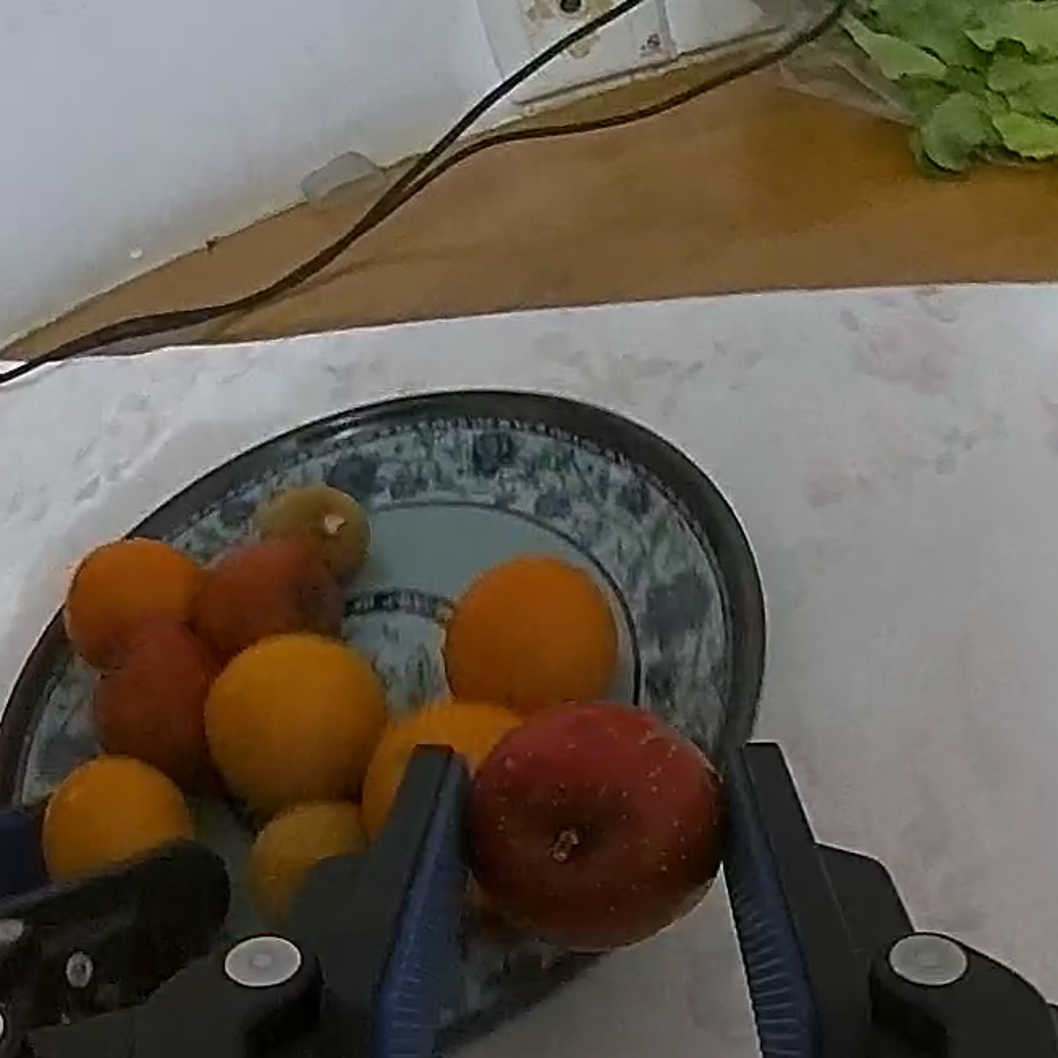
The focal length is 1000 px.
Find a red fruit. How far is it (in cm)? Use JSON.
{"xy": [272, 588], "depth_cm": 19.8}
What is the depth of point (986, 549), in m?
0.201
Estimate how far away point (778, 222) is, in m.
0.334
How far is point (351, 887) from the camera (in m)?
0.093
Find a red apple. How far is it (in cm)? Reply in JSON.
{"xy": [596, 829], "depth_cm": 10.6}
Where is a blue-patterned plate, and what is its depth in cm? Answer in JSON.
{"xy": [460, 486], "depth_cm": 24.5}
